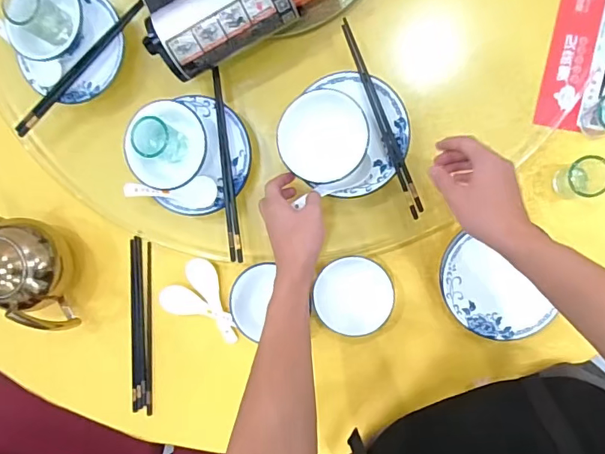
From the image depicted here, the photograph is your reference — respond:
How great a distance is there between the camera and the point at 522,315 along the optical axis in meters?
0.628

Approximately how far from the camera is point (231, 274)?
714 mm

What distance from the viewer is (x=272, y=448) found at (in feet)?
1.311

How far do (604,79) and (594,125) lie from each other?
0.064 metres

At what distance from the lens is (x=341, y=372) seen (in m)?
0.696

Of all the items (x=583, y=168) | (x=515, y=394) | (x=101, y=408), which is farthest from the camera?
(x=101, y=408)

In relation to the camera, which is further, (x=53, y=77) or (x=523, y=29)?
(x=53, y=77)

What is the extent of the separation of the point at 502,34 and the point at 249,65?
14.08 inches

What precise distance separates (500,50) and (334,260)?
14.63 inches

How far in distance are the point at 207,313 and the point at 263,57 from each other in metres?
0.384

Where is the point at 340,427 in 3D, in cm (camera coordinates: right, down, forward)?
(5.6, 30.1, 68.5)

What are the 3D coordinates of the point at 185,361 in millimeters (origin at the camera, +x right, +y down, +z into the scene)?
(-188, 218, 756)

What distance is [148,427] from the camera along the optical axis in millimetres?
734

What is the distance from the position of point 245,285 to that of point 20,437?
3.030ft

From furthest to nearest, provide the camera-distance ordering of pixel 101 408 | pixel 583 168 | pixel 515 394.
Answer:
pixel 101 408 > pixel 583 168 > pixel 515 394

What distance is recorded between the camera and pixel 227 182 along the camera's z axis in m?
0.674

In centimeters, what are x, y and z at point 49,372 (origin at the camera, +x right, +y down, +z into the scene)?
(-40.5, 23.4, 76.3)

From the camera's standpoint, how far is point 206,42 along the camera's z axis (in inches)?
24.50

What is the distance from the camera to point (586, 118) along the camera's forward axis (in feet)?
2.099

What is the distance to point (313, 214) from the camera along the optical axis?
57.7 centimetres

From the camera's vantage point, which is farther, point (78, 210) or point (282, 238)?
point (78, 210)

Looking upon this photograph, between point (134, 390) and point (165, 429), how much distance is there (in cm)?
8.0
